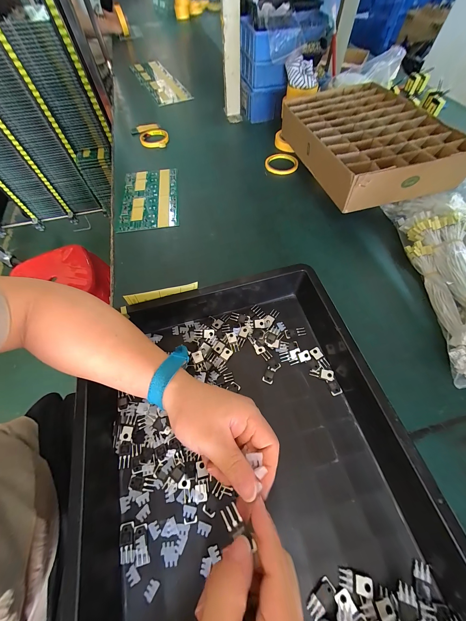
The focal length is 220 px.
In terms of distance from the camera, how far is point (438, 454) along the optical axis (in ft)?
0.966

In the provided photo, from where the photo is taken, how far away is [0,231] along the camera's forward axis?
50.94 inches

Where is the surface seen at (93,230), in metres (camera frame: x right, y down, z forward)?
(-0.981, -0.564, 1.549)

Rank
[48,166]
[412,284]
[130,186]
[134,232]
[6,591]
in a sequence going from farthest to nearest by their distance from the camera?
1. [48,166]
2. [130,186]
3. [134,232]
4. [412,284]
5. [6,591]

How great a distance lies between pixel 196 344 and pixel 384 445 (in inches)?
11.74

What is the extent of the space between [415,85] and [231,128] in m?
0.736

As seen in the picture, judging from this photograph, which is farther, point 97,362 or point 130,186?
point 130,186

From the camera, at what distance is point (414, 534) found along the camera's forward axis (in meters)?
0.251

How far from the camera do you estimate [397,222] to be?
49.4 centimetres

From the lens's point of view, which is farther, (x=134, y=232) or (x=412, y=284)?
(x=134, y=232)

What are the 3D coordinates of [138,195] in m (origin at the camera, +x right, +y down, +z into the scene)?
(-0.250, -0.305, 0.585)

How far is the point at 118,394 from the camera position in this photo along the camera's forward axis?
1.098 ft

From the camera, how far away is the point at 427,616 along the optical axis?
0.721 ft

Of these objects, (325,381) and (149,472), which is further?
(325,381)

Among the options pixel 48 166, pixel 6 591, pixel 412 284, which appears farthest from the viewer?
pixel 48 166

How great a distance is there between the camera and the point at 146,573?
0.816ft

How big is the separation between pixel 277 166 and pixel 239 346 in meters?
0.566

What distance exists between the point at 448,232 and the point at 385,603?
1.782 feet

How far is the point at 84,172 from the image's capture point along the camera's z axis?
3.494ft

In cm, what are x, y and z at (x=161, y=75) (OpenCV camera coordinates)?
(-36.2, -118.6, 110.9)

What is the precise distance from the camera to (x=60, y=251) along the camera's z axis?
0.901 m

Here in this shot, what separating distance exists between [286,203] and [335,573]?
0.645 metres

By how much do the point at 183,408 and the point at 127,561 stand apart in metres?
0.210
